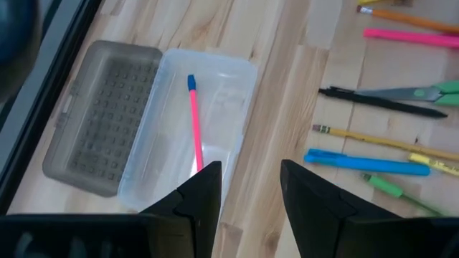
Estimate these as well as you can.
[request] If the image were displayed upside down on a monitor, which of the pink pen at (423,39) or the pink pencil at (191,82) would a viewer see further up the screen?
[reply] The pink pencil.
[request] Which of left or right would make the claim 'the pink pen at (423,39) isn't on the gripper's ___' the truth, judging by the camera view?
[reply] Left.
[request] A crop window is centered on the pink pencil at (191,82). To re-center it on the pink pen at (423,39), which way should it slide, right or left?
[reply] Right.
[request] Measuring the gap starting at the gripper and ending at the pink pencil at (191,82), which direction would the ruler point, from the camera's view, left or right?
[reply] Left.
